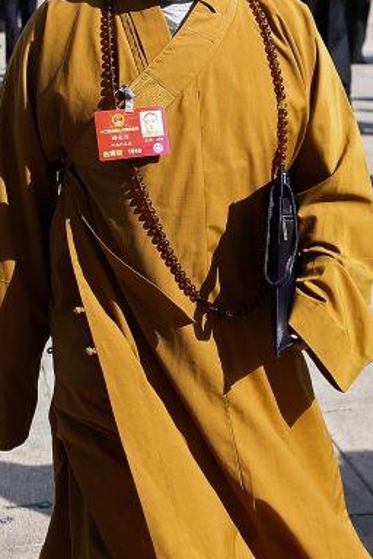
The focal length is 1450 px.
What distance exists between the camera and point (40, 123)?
2.47m

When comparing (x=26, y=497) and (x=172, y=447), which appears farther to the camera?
(x=26, y=497)

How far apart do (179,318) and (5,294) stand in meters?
0.32

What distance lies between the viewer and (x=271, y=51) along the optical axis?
2.46m

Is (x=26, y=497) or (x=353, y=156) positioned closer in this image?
(x=353, y=156)

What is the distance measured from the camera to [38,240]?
2547 millimetres

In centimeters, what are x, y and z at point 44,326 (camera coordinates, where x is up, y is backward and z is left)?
(-8, -261, 25)

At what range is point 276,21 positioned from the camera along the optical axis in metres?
2.50

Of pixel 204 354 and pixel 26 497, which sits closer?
pixel 204 354

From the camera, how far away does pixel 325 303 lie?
2.45 metres

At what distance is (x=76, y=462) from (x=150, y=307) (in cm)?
30

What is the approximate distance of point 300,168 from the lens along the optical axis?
8.37 ft

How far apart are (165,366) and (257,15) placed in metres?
0.62

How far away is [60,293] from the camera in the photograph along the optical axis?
252 cm

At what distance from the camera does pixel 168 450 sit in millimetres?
2418

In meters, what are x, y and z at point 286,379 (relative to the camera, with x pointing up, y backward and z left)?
(-0.18, -2.58, -0.18)

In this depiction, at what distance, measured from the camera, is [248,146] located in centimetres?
244

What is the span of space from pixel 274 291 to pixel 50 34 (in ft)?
1.92

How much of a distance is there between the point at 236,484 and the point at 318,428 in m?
0.23

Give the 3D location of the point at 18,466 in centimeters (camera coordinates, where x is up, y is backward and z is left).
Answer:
(-53, -411, 47)

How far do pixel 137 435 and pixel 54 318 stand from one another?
28cm
